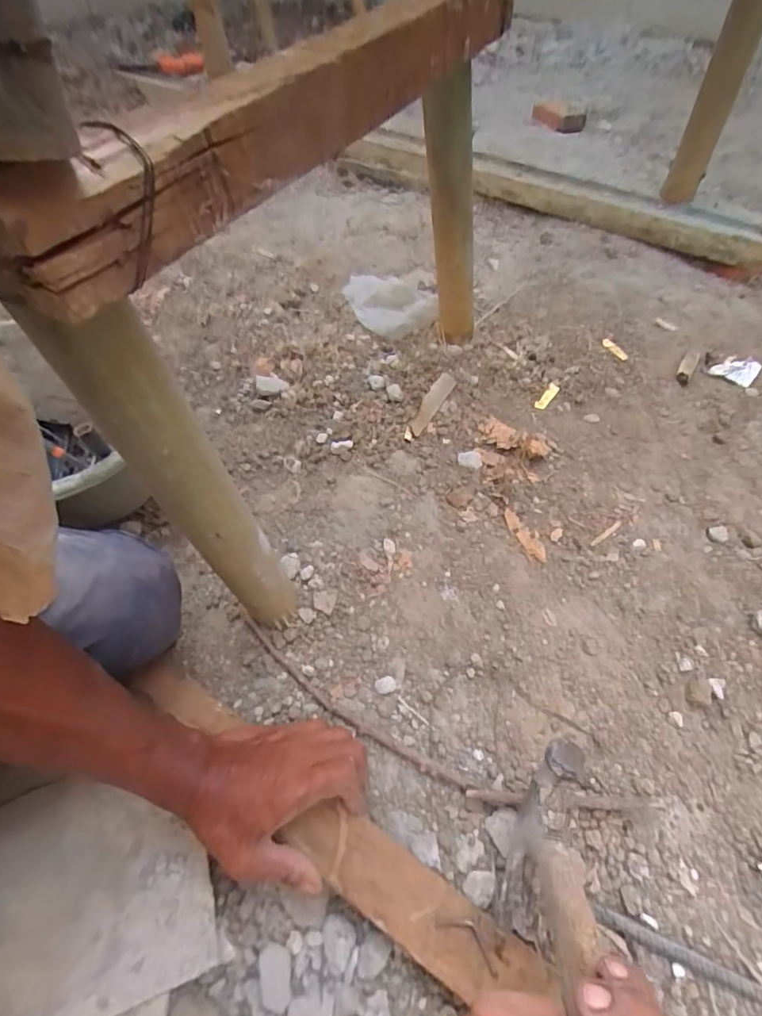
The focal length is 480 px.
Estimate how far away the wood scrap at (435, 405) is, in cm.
72.9
